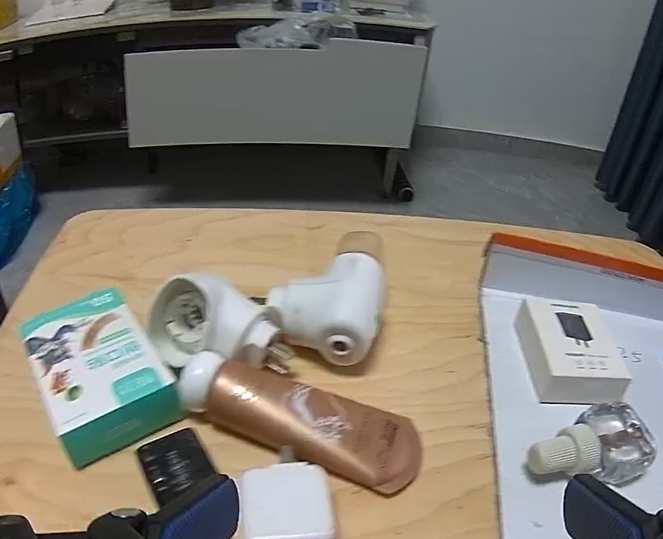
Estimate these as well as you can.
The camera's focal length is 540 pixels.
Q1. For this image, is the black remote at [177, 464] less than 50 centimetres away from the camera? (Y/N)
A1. Y

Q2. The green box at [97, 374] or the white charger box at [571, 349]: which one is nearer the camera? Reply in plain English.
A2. The closer one is the green box.

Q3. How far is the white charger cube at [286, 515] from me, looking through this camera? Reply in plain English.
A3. 21.2 centimetres or so.

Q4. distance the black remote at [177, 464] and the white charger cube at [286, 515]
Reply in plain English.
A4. My estimate is 6.0 centimetres.

